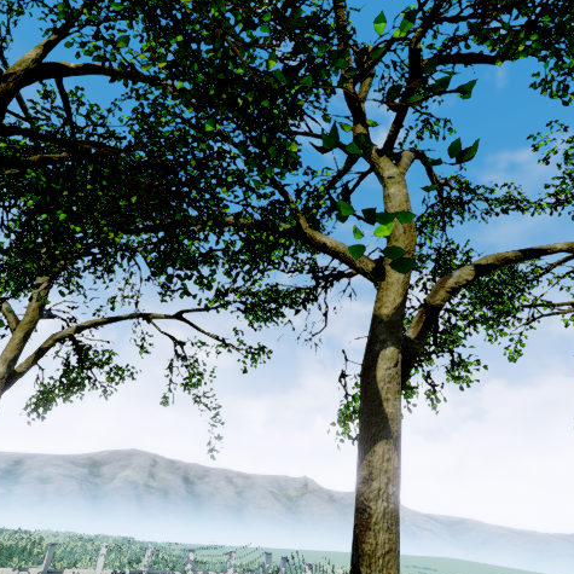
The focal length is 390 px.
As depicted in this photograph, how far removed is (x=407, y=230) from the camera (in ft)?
27.9

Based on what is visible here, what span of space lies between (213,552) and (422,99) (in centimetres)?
6114

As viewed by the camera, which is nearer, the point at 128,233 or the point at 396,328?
the point at 396,328

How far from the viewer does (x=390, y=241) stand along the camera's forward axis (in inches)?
335

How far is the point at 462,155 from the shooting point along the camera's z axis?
3.00m

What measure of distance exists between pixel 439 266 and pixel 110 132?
16319 mm

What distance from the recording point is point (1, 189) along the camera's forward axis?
12.9m

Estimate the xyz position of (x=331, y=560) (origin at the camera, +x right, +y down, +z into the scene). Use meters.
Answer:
(6.59, 38.94, 57.05)

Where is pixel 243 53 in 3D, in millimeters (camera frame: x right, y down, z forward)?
(-557, -3077, 4962)

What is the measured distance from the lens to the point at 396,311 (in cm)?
758

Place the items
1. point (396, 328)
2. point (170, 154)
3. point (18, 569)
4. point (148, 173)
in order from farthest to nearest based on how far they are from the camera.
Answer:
point (18, 569) > point (148, 173) > point (170, 154) > point (396, 328)

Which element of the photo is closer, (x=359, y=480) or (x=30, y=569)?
(x=359, y=480)

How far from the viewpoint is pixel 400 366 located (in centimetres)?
720

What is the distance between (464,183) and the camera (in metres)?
19.9

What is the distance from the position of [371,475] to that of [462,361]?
8.64 meters

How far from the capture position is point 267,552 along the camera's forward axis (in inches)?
1233

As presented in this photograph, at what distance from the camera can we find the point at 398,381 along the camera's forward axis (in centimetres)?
704

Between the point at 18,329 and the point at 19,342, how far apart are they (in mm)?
724

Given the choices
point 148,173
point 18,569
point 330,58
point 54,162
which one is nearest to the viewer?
point 330,58

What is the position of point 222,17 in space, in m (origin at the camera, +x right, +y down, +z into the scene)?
(-1.11, -4.76, 6.63)

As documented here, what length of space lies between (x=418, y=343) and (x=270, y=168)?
4623 millimetres

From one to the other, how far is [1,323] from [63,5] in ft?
26.6

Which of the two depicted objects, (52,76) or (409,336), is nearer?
(409,336)
